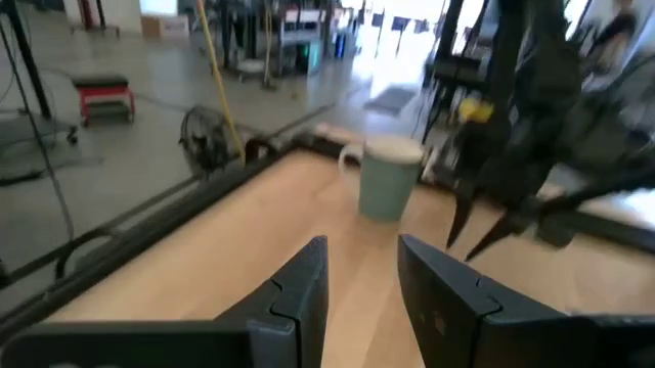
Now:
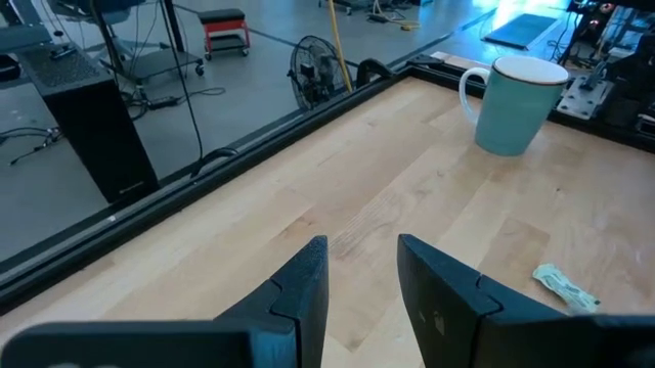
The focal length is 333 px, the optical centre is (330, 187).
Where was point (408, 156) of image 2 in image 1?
[300, 232]
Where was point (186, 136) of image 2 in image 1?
[52, 215]
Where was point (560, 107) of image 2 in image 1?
[425, 172]
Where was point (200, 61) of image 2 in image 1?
[72, 129]
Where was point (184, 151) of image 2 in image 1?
[46, 234]
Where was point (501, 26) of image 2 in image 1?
[377, 95]
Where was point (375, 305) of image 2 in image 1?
out of view
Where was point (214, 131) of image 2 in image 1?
[89, 208]
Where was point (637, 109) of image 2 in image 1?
[478, 175]
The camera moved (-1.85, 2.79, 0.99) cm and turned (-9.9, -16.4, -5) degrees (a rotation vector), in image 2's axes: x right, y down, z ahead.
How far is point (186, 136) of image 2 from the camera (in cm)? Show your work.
Same point in image 1: (52, 215)
Lens distortion: small
Without the rotation = (52, 215) rotated by (9.9, 16.4, 5) degrees = (186, 140)
Parallax in y = 140 − 136 = 4 px, too small to triangulate
Depth by eye ≈ 210.9 cm
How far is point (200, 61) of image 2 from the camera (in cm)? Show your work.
Same point in image 1: (72, 129)
Lens distortion: small
Without the rotation = (72, 129) rotated by (9.9, 16.4, 5) degrees = (199, 65)
Parallax in y = 65 − 61 = 4 px, too small to triangulate
Depth by eye ≈ 283.6 cm
